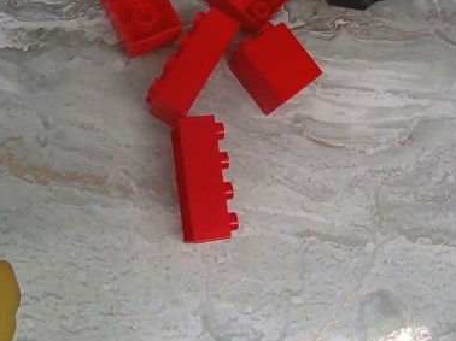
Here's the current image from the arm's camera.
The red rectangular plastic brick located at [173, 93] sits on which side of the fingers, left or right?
left
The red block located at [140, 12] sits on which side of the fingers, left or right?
left
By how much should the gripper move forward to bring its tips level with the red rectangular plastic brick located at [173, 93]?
15.7cm
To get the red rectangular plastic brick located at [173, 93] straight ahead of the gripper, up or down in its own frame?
down
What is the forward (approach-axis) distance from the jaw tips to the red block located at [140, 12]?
19.1cm
